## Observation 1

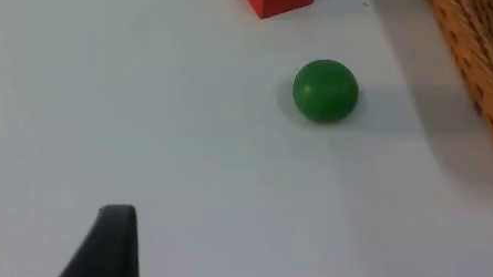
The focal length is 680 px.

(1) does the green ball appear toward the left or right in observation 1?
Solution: right
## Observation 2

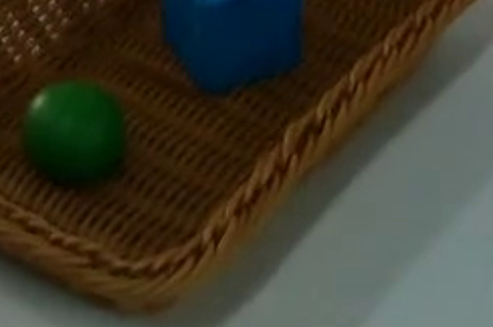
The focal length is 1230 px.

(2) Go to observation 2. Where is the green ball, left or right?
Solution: left
